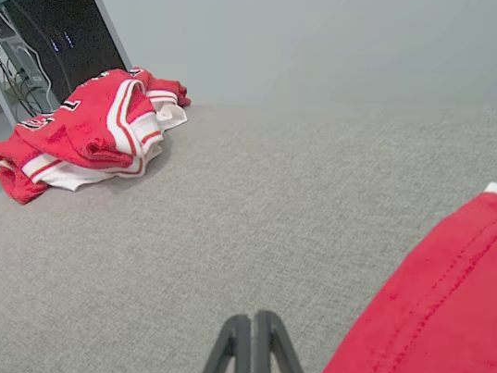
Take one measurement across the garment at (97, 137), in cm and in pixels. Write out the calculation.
Actual size ≈ 21.5 cm
Opposite edges: (9, 193), (181, 85)
Size in pixels = √((181 - 9)² + (193 - 85)²) = 203 px
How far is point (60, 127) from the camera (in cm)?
42.0
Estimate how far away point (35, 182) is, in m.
0.42
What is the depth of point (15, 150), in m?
0.42
